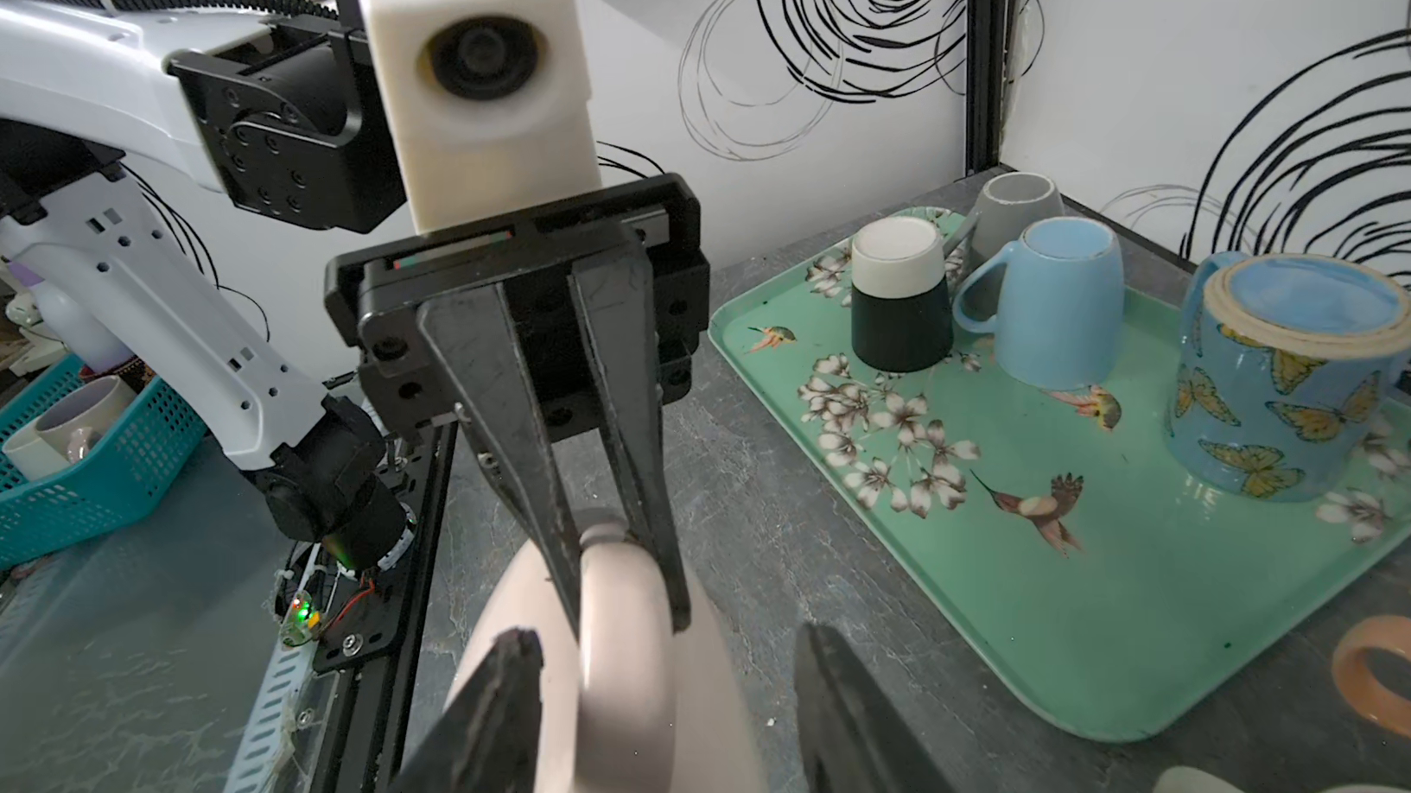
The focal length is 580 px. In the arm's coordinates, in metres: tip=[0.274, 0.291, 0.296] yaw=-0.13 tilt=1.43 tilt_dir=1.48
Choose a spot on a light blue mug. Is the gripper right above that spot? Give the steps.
Light blue mug: at (1058, 320)
Where the gripper would land: (660, 654)
Offset right in the image ≈ 0.244 m
Offset up in the image ≈ 0.298 m
Image right, in the arm's axes = (cos(yaw), sin(yaw)) = (cos(-0.13), sin(-0.13)) = (0.992, -0.130)
Image up, in the arm's axes = (-sin(yaw), cos(yaw)) = (0.130, 0.992)
Move = offset right * image right + offset up * image up = 0.244 * (0.992, -0.130) + 0.298 * (0.130, 0.992) = (0.281, 0.264) m
Target = tip + move = (0.274, 0.291) + (0.281, 0.264) = (0.555, 0.555) m
Length of the move = sqrt(0.281^2 + 0.264^2) = 0.386 m
Lined up (within 0.02 m)? 0.386 >= 0.02, so no
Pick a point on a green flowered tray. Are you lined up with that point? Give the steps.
Green flowered tray: at (1121, 601)
Where the gripper would land: (660, 654)
Offset right in the image ≈ 0.202 m
Offset up in the image ≈ 0.137 m
Image right, in the arm's axes = (cos(yaw), sin(yaw)) = (cos(-0.13), sin(-0.13)) = (0.992, -0.130)
Image up, in the arm's axes = (-sin(yaw), cos(yaw)) = (0.130, 0.992)
Move = offset right * image right + offset up * image up = 0.202 * (0.992, -0.130) + 0.137 * (0.130, 0.992) = (0.218, 0.110) m
Target = tip + move = (0.274, 0.291) + (0.218, 0.110) = (0.492, 0.401) m
Length of the move = sqrt(0.218^2 + 0.110^2) = 0.244 m
Lined up (within 0.02 m)? 0.244 >= 0.02, so no
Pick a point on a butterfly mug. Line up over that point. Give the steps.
Butterfly mug: at (1299, 328)
Where the gripper would land: (660, 654)
Offset right in the image ≈ 0.301 m
Offset up in the image ≈ 0.194 m
Image right, in the arm's axes = (cos(yaw), sin(yaw)) = (cos(-0.13), sin(-0.13)) = (0.992, -0.130)
Image up, in the arm's axes = (-sin(yaw), cos(yaw)) = (0.130, 0.992)
Move = offset right * image right + offset up * image up = 0.301 * (0.992, -0.130) + 0.194 * (0.130, 0.992) = (0.324, 0.153) m
Target = tip + move = (0.274, 0.291) + (0.324, 0.153) = (0.598, 0.444) m
Length of the move = sqrt(0.324^2 + 0.153^2) = 0.358 m
Lined up before moving (within 0.02 m)? 0.358 >= 0.02, so no
